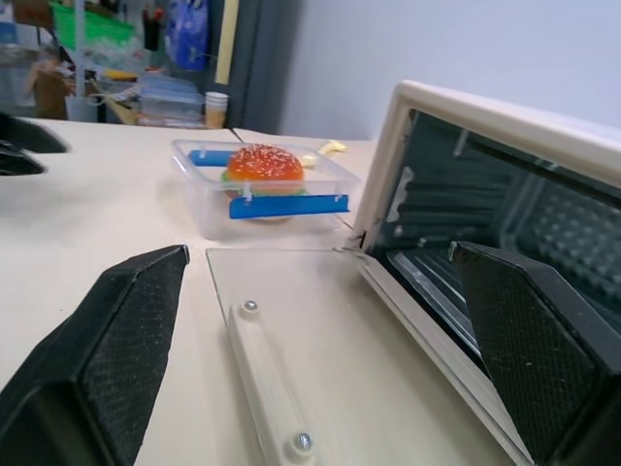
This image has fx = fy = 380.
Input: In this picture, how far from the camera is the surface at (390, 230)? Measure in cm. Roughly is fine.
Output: That's 36 cm.
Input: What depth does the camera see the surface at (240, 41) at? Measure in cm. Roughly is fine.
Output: Estimated at 105 cm.
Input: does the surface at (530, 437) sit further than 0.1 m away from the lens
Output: no
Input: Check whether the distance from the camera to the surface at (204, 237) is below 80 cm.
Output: yes
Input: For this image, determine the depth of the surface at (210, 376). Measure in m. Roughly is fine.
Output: Maybe 0.24 m.
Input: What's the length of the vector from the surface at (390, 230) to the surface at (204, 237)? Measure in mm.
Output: It comes to 189 mm.
